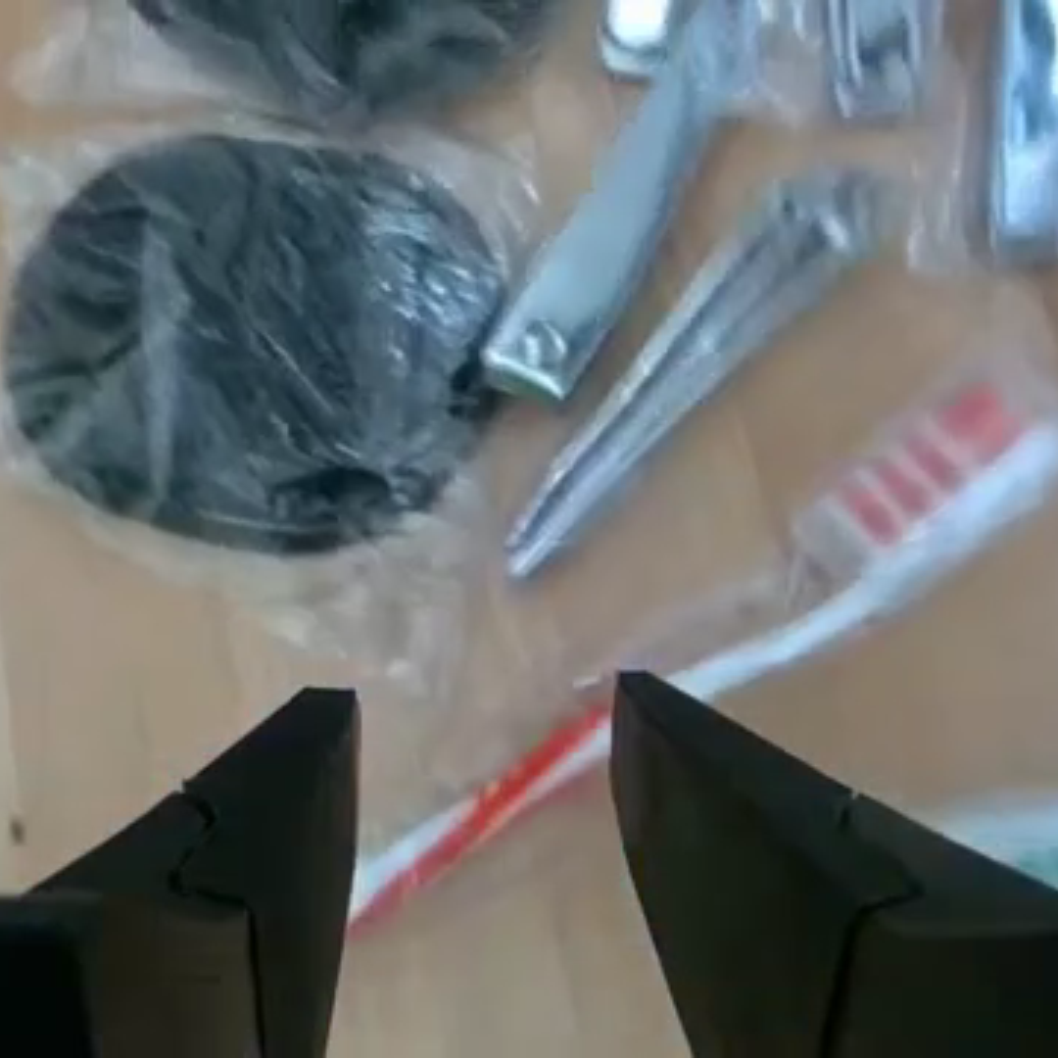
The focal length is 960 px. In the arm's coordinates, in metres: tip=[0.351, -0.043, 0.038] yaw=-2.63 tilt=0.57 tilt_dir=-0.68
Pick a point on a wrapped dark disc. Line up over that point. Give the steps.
Wrapped dark disc: at (254, 330)
Going straight down, the gripper lands at: (527, 706)
Error right in the picture ~ -0.048 m
Error up in the picture ~ 0.069 m
Picture right, in the arm's axes = (cos(yaw), sin(yaw)) = (cos(-2.63), sin(-2.63)) = (-0.872, -0.490)
Picture up, in the arm's axes = (-sin(yaw), cos(yaw)) = (0.490, -0.872)
Move = error right * picture right + error up * picture up = -0.048 * (-0.872, -0.490) + 0.069 * (0.490, -0.872) = (0.076, -0.037) m
Goal = tip + move = (0.351, -0.043) + (0.076, -0.037) = (0.427, -0.080) m
Length of the move = sqrt(0.076**2 + (-0.037)**2) = 0.085 m
Lined up before moving (within 0.02 m)? 0.085 >= 0.02, so no
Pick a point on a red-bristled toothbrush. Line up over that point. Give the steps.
Red-bristled toothbrush: at (868, 601)
Going straight down, the gripper lands at: (527, 706)
Error right in the picture ~ 0.054 m
Error up in the picture ~ 0.016 m
Picture right, in the arm's axes = (cos(yaw), sin(yaw)) = (cos(-2.63), sin(-2.63)) = (-0.872, -0.490)
Picture up, in the arm's axes = (-sin(yaw), cos(yaw)) = (0.490, -0.872)
Move = error right * picture right + error up * picture up = 0.054 * (-0.872, -0.490) + 0.016 * (0.490, -0.872) = (-0.039, -0.040) m
Goal = tip + move = (0.351, -0.043) + (-0.039, -0.040) = (0.312, -0.083) m
Length of the move = sqrt((-0.039)**2 + (-0.040)**2) = 0.056 m
Lined up before moving (within 0.02 m)? 0.056 >= 0.02, so no
